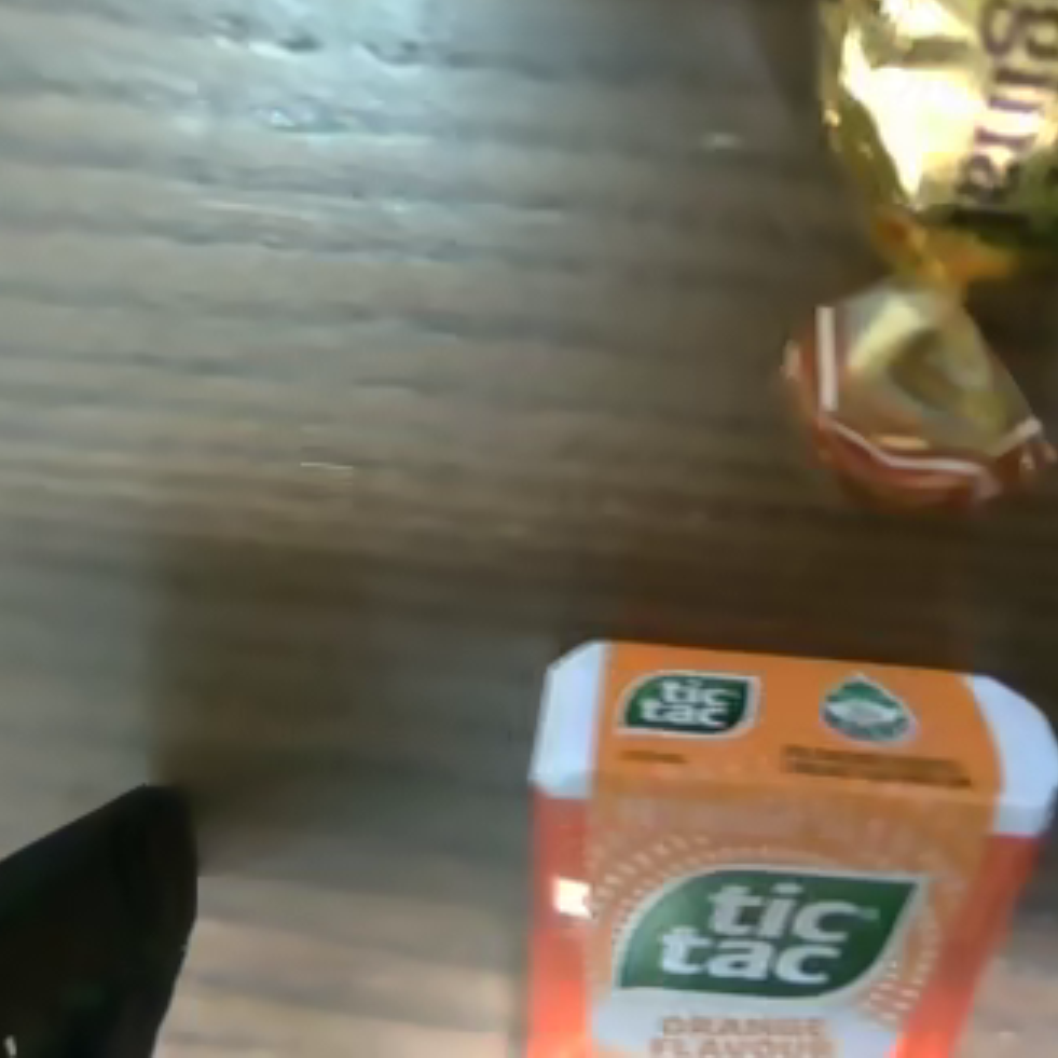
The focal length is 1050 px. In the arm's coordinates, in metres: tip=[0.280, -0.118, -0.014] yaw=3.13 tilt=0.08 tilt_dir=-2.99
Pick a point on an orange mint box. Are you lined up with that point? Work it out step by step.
Orange mint box: pixel (794, 836)
Going straight down, the gripper lands at: (643, 866)
Offset right in the image ≈ 0.011 m
Offset up in the image ≈ 0.017 m
Image right, in the arm's axes = (cos(yaw), sin(yaw)) = (cos(3.13), sin(3.13)) = (-1.000, 0.012)
Image up, in the arm's axes = (-sin(yaw), cos(yaw)) = (-0.012, -1.000)
Move = offset right × image right + offset up × image up = 0.011 × (-1.000, 0.012) + 0.017 × (-0.012, -1.000) = (-0.011, -0.017) m
New position = tip + move = (0.280, -0.118) + (-0.011, -0.017) = (0.269, -0.135) m
Distance to move = √((-0.011)² + (-0.017)²) = 0.02025 m
Lined up (within 0.02 m)? 0.02025 ≥ 0.02, so no
